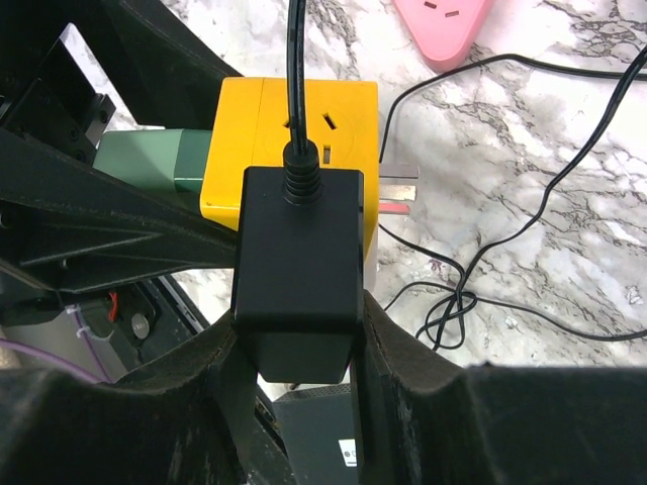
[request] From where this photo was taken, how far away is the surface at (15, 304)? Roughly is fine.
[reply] I'd estimate 37 cm.
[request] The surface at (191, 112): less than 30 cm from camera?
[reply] yes
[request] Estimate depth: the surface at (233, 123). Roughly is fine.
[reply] It's about 14 cm away.
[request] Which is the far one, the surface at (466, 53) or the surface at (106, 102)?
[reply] The surface at (466, 53).
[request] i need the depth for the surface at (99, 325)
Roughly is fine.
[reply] Depth: 51 cm.
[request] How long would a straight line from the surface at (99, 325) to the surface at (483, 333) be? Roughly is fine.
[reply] It's about 47 cm.
